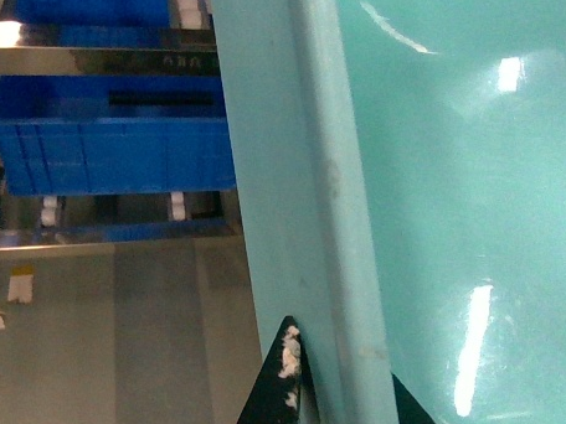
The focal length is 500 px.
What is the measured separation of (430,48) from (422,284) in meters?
0.082

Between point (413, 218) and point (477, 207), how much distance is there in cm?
2.3

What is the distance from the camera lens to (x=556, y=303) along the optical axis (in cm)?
17.2

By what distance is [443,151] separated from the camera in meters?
0.171

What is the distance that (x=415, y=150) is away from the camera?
0.555ft

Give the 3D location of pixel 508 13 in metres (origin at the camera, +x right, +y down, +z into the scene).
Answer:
(0.081, -0.072, 0.186)

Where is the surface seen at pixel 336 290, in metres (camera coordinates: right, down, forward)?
(0.008, 0.011, 0.072)

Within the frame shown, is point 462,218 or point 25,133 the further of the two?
point 25,133

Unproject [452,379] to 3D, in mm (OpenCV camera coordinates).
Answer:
(53, 53, 157)

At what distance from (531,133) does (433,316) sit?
7.7 cm

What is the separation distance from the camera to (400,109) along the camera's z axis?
0.170 meters

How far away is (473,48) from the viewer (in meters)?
0.182

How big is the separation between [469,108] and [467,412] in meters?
0.101

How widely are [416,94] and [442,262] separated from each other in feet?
0.190

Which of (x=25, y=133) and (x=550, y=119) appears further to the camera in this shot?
(x=25, y=133)

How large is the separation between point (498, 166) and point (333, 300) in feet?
0.412

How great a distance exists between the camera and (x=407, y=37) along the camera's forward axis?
174 mm

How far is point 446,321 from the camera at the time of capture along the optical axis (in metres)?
0.161

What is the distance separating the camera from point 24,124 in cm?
74.5

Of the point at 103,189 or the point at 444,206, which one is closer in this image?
the point at 444,206

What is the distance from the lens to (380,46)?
17.2 cm
